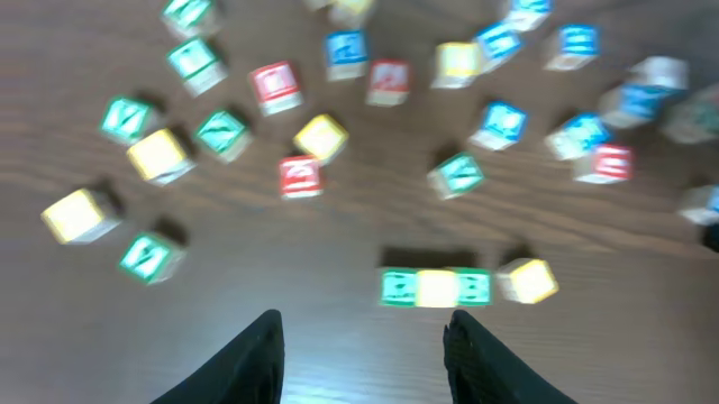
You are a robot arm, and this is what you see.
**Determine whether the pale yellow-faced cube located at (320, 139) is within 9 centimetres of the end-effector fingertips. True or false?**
false

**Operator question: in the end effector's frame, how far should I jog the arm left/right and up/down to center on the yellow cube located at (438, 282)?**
You'd move 6.4 centimetres right and 12.1 centimetres down.

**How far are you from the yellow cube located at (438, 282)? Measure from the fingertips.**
approx 22.1 centimetres

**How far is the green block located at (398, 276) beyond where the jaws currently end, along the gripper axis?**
That'd be 17.3 centimetres.

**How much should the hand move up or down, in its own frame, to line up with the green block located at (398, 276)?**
It's 11.5 centimetres down in the gripper's frame.

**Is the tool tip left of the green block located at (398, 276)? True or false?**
true

